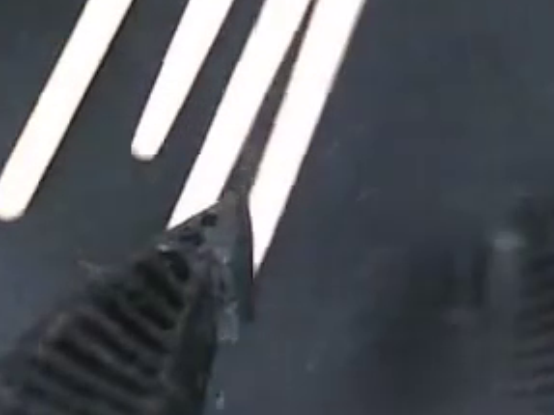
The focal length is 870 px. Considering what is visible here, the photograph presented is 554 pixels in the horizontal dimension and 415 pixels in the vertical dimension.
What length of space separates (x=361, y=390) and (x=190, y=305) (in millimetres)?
67

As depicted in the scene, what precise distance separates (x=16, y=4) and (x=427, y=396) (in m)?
0.102

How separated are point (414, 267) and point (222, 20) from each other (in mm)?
55

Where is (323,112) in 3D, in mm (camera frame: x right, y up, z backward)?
(8, 16, -145)

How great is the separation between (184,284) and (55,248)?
2.07 inches

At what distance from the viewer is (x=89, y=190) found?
0.153m

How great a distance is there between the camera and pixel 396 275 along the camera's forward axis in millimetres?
157

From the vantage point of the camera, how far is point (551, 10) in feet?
0.447

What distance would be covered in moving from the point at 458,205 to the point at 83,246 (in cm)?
6.6

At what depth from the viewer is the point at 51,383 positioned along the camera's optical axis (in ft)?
0.320

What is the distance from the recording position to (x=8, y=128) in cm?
14.9

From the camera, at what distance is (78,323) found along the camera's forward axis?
10.5 cm

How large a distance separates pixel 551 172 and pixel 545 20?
0.087ft

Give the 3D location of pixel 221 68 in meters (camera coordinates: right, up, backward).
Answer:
(-0.009, 0.023, -0.143)

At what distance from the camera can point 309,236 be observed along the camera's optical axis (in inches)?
6.10

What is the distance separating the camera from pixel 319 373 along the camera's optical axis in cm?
16.7

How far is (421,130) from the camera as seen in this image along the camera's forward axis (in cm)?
14.6

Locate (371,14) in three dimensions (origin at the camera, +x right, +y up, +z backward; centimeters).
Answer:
(1.5, 3.1, -13.8)
